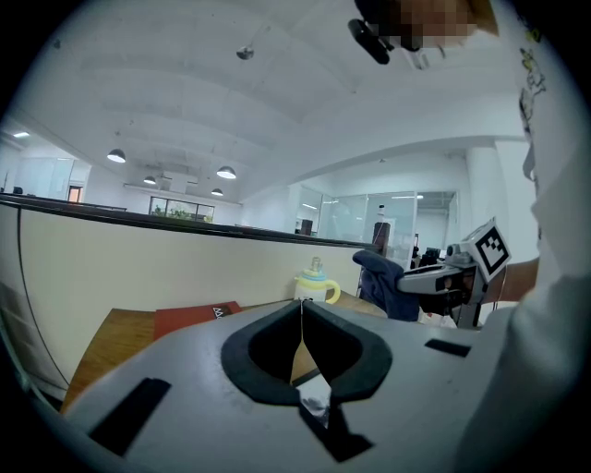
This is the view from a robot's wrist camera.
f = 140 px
[request] Tell me how far into the scene the spot at column 286, row 174 sits, measured from the camera.
[reply] 10.3 ft or so.
[request] Who is nearer to the camera, the spot at column 363, row 143 or the spot at column 279, row 120?
[reply] I'd say the spot at column 363, row 143.
[request] If I drew a straight line from the spot at column 385, row 189 to the spot at column 286, row 174, how long would it be?
[reply] My estimate is 8.4 ft.
[request] Compute the depth of the spot at column 385, row 189 in camera coordinates.
[reply] The spot at column 385, row 189 sits about 10.4 ft away.
[request] Where along the depth axis is the spot at column 304, row 171, counting from the camera?
[reply] Somewhere near 8.6 ft.
